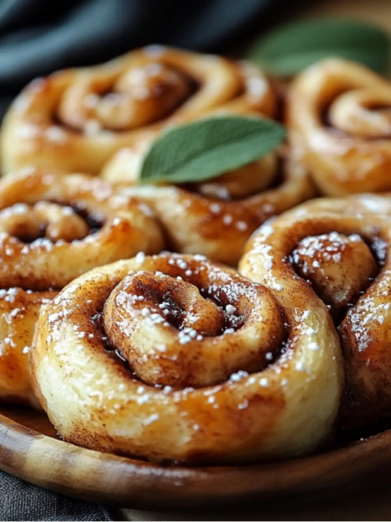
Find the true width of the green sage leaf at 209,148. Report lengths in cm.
About 2.1 centimeters across.
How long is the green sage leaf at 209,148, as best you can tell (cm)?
I'd say 5.3 centimeters.
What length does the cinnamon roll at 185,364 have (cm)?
About 8.6 centimeters, I think.
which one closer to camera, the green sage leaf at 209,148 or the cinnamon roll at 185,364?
the cinnamon roll
